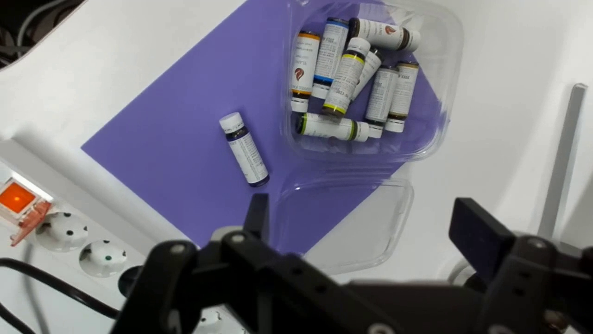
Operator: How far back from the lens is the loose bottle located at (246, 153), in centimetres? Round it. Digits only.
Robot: 34
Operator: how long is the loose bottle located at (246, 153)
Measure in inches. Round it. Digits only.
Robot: 3
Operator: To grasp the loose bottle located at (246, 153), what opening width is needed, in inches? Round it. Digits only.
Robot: 1
